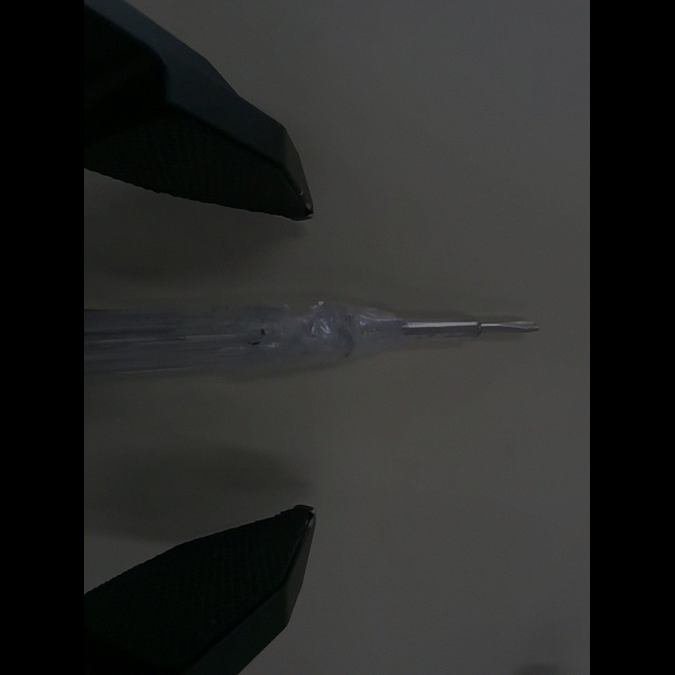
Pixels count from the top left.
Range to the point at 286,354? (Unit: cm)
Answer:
10.4 cm, roughly.
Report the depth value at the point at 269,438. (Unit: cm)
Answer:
Around 10.7 cm.
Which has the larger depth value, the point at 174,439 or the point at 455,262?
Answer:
The point at 455,262 is deeper.
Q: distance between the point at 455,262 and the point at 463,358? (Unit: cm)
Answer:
Estimated: 2.7 cm.
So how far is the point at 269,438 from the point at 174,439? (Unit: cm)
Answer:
It's about 2.2 cm.
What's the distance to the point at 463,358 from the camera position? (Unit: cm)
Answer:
It's about 12.5 cm away.
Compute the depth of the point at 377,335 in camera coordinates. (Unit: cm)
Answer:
The depth is 11.3 cm.
